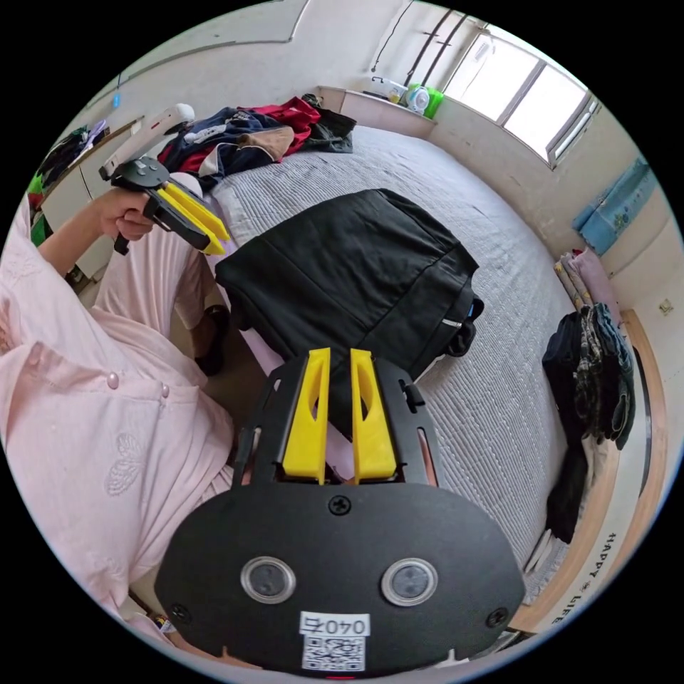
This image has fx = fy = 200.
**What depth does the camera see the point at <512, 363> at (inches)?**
Looks like 14.3 in.

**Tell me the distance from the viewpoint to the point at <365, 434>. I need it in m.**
About 0.070 m.

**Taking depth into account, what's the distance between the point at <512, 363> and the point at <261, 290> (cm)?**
Around 52.8 cm.

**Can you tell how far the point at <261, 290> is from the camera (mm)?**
It's 254 mm away.

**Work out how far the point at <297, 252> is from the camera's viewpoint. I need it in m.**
Roughly 0.281 m from the viewpoint.

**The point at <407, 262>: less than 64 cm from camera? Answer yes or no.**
Yes

